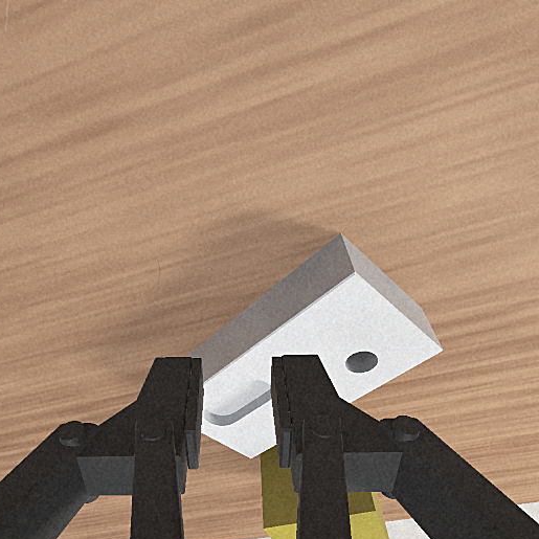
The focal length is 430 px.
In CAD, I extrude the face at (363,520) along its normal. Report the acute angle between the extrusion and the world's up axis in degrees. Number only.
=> 0
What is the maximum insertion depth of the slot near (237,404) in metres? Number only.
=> 0.005
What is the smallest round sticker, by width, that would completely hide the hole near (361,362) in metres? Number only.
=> 0.011
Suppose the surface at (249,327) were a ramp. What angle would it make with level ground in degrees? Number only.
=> 90
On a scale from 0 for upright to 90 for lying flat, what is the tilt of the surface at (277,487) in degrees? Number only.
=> 0
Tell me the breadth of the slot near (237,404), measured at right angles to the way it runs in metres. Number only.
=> 0.014
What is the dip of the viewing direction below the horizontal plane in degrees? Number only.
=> 54
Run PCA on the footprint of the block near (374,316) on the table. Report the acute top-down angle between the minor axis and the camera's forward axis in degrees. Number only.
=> 44
